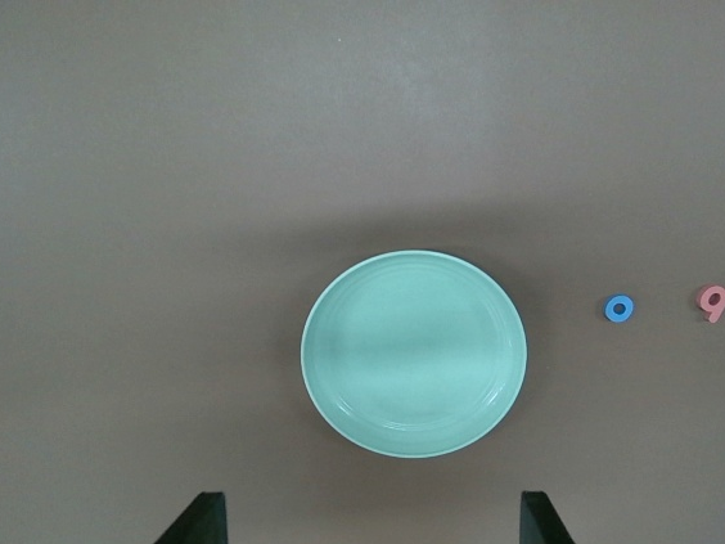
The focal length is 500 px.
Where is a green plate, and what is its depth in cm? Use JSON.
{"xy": [415, 353], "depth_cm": 45.7}
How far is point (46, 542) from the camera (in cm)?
52.1
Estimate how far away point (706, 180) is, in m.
0.42
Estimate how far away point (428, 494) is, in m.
0.51
